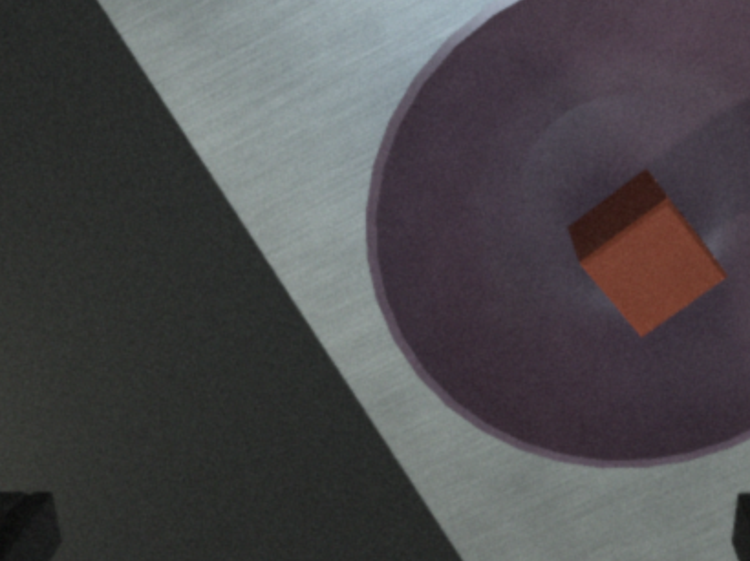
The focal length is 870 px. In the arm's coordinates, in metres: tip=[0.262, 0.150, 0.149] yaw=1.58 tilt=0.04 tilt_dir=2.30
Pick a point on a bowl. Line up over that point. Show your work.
Bowl: at (580, 127)
Where the gripper would land: (434, 139)
Error right in the picture ≈ 0.047 m
Error up in the picture ≈ -0.001 m
Picture right, in the arm's axes = (cos(yaw), sin(yaw)) = (cos(1.58), sin(1.58)) = (-0.009, 1.000)
Picture up, in the arm's axes = (-sin(yaw), cos(yaw)) = (-1.000, -0.009)
Move = error right × picture right + error up × picture up = 0.047 × (-0.009, 1.000) + (-0.001) × (-1.000, -0.009) = (0.001, 0.047) m
New position = tip + move = (0.262, 0.150) + (0.001, 0.047) = (0.263, 0.197) m
Distance to move = √(0.001² + 0.047²) = 0.047 m
Lined up already (within 0.02 m)? 0.047 ≥ 0.02, so no
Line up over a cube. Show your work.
Cube: at (644, 253)
Where the gripper would land: (434, 139)
Error right in the picture ≈ 0.064 m
Error up in the picture ≈ -0.032 m
Picture right, in the arm's axes = (cos(yaw), sin(yaw)) = (cos(1.58), sin(1.58)) = (-0.009, 1.000)
Picture up, in the arm's axes = (-sin(yaw), cos(yaw)) = (-1.000, -0.009)
Move = error right × picture right + error up × picture up = 0.064 × (-0.009, 1.000) + (-0.032) × (-1.000, -0.009) = (0.031, 0.064) m
New position = tip + move = (0.262, 0.150) + (0.031, 0.064) = (0.293, 0.214) m
Distance to move = √(0.031² + 0.064²) = 0.071 m
Lined up already (within 0.02 m)? 0.071 ≥ 0.02, so no
